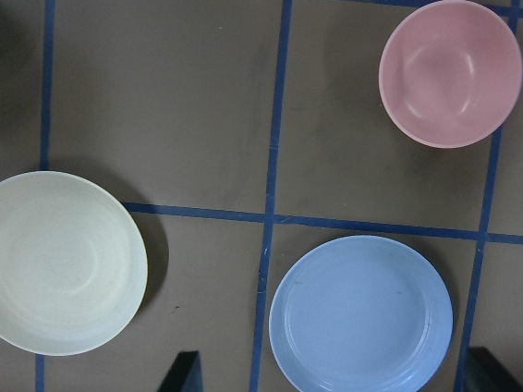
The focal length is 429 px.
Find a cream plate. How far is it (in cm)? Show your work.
Pixel: (64, 262)
Opposite edges: (74, 176), (74, 354)
Size in pixels = 354 − 176 = 178 px
Real size ≈ 19.6 cm
Distance from the camera = focal length × real size ÷ size in pixels = 429 × 19.6 ÷ 178 = 47.2 cm
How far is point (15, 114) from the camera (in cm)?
45.5
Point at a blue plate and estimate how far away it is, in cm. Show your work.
Pixel: (360, 322)
Opposite edges: (268, 323), (452, 323)
Size in pixels = 452 − 268 = 184 px
Real size ≈ 20.1 cm
Distance from the camera = focal length × real size ÷ size in pixels = 429 × 20.1 ÷ 184 = 46.9 cm
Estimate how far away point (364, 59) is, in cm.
45.2
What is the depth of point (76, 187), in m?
0.446
